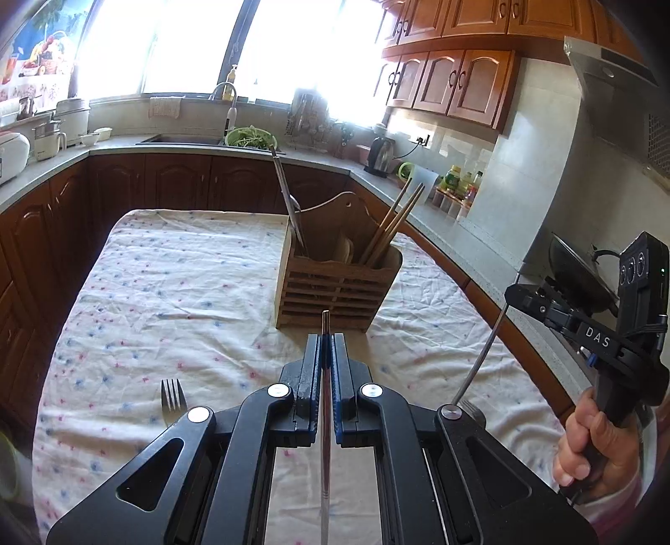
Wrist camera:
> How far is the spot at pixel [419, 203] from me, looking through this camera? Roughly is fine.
108 centimetres
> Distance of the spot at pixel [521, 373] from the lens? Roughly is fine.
38 centimetres
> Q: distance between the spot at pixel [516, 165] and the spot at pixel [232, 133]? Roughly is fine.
143 centimetres
